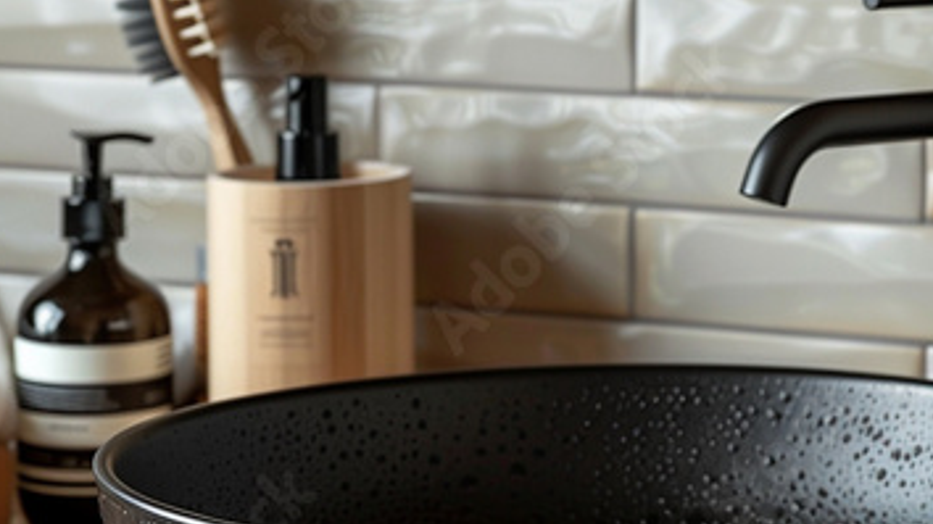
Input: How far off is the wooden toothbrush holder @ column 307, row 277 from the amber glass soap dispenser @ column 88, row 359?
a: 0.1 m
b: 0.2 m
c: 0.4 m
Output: a
